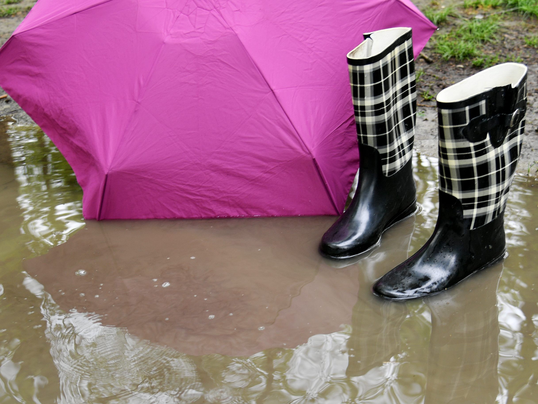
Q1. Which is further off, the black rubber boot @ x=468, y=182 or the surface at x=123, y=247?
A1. Probably the surface at x=123, y=247.

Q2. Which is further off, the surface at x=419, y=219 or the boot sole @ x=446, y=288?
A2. Probably the surface at x=419, y=219.

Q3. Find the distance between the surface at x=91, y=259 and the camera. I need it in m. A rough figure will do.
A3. Depth: 1.24 metres.

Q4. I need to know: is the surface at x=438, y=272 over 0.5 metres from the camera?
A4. yes

